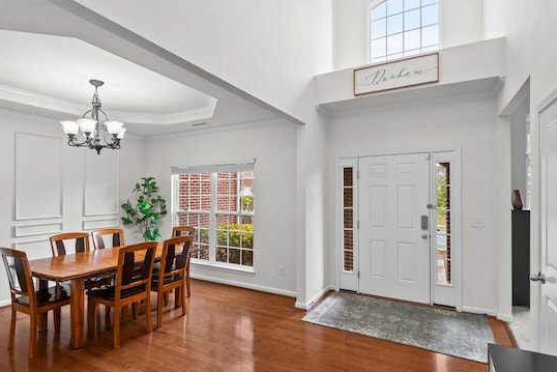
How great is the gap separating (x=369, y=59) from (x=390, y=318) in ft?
12.8

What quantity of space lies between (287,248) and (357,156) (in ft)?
5.43

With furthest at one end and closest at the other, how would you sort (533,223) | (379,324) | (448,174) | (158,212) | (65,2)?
(158,212), (448,174), (379,324), (533,223), (65,2)

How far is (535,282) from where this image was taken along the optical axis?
231 cm

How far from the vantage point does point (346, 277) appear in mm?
4514

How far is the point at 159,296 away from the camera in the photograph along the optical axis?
10.6 feet

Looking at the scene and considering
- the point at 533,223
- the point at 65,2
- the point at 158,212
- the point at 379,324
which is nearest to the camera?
the point at 65,2

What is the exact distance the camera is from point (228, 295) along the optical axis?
4339mm

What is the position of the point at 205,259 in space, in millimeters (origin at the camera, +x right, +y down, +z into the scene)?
(-1273, 1281, 5216)

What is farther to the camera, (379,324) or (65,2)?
(379,324)

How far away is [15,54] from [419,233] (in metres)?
4.80

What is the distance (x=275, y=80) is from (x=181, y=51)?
1397 millimetres

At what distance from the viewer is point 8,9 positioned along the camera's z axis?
1612mm

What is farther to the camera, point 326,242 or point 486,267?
point 326,242

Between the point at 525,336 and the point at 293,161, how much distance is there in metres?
3.19

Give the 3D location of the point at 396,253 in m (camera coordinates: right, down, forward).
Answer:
(1.58, 0.92, 4.22)

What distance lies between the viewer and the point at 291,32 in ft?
11.9

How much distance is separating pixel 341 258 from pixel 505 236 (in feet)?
6.44

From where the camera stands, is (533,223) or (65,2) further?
(533,223)

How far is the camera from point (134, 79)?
332cm

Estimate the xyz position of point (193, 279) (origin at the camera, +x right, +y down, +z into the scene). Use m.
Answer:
(-1.49, 1.62, 5.20)

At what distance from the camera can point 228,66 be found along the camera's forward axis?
8.13ft

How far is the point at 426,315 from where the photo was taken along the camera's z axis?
3684 mm
